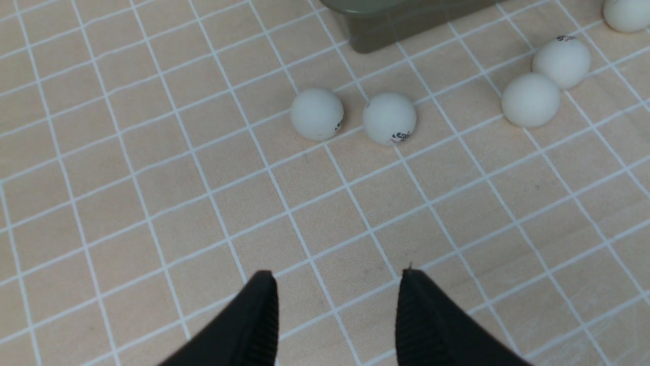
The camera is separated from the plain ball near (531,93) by 12.9 inches.
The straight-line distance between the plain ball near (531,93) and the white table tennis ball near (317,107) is 6.0 inches.
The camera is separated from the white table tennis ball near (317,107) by 12.9 inches.
